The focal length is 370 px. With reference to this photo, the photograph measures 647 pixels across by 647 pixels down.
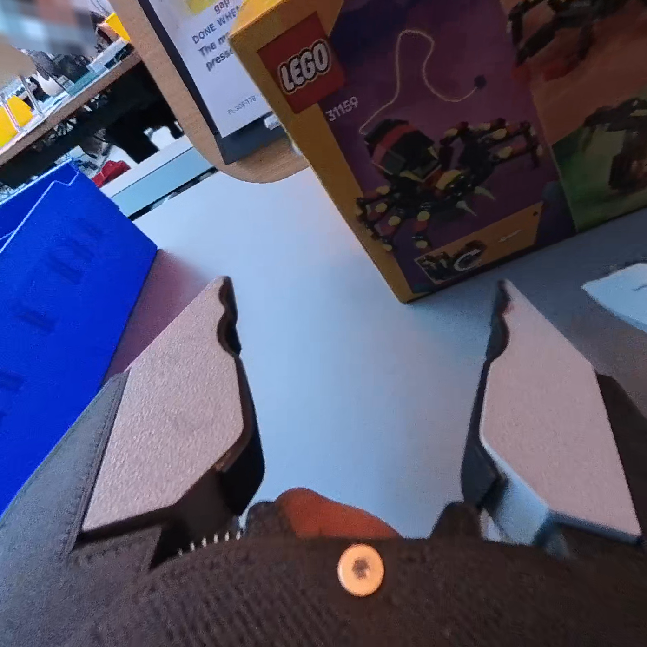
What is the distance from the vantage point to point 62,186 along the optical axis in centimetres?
32.4

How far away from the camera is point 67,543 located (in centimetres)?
6.3

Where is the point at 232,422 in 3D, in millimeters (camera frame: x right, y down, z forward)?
(-17, 19, 79)

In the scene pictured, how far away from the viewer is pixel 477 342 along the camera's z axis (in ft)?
0.559

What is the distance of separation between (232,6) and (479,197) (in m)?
0.169

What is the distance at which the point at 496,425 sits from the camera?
0.071m

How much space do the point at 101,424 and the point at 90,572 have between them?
29 millimetres

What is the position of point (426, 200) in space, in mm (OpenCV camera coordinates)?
(44, -52, 149)

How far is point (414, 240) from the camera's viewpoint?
166 mm

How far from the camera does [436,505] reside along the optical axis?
0.147 meters

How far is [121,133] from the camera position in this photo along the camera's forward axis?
2.014 m

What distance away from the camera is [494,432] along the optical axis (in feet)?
0.232

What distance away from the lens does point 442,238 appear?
0.166 meters

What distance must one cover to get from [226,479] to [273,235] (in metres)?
0.263

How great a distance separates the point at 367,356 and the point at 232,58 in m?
0.181

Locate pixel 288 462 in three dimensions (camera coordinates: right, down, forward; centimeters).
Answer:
(-1.5, 6.9, 19.4)
